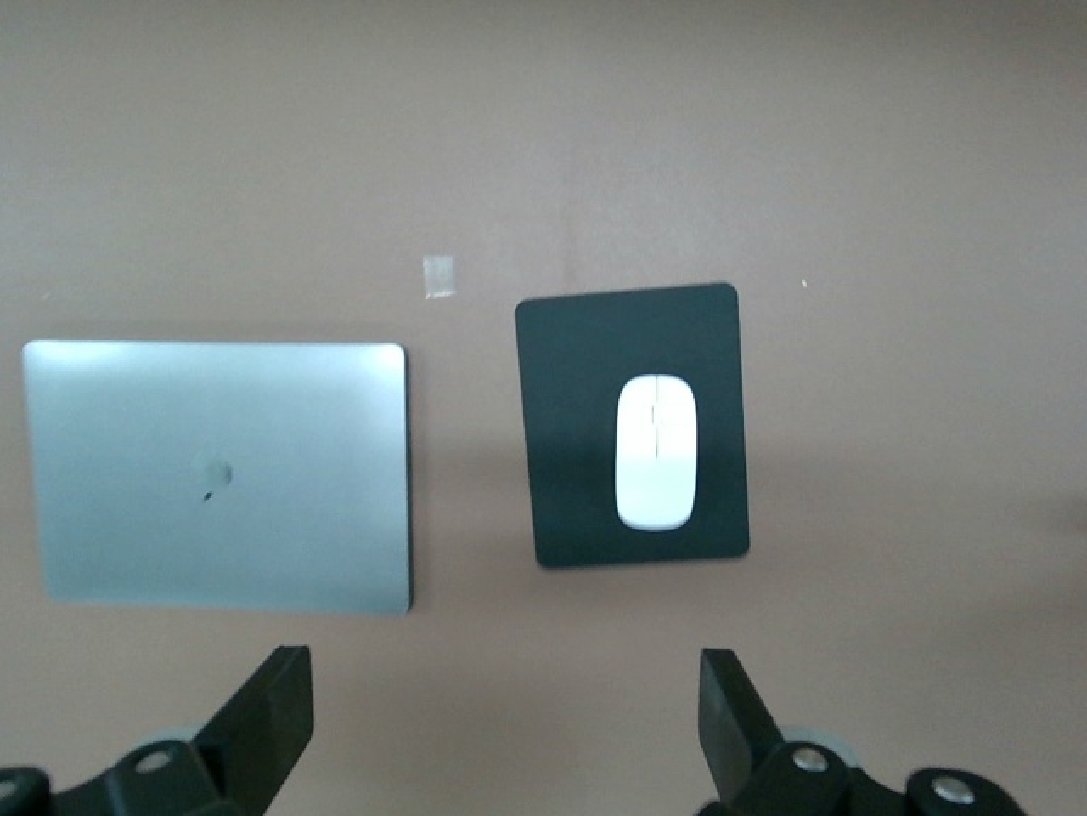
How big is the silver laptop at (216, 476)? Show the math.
True size ≈ 30.3 cm
Endpoints: (35, 474), (408, 479)
Size in pixels = sqrt((408 - 35)^2 + (479 - 474)^2) = 373 px
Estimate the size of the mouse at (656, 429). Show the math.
True size ≈ 11.8 cm
Endpoints: (656, 374), (656, 531)
Size in pixels = 531 - 374 = 157 px
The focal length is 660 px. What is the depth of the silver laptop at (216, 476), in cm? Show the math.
Depth = focal length * true size / size in pixels = 660 * 30.3 / 373 = 53.6 cm
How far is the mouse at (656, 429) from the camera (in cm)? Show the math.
Depth = focal length * true size / size in pixels = 660 * 11.8 / 157 = 49.6 cm
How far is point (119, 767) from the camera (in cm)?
10.5
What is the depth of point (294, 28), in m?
0.48
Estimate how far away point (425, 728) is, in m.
0.54
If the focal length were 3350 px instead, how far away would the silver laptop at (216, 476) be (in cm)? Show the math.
Depth = focal length * true size / size in pixels = 3350 * 30.3 / 373 = 272.1 cm
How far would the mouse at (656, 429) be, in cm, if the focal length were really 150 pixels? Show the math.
Depth = focal length * true size / size in pixels = 150 * 11.8 / 157 = 11.3 cm
